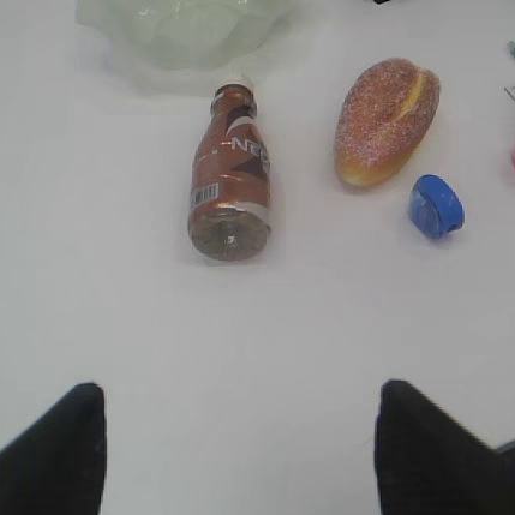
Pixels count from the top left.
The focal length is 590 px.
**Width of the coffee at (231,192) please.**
5.4 centimetres

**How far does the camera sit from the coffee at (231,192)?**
39.0 centimetres

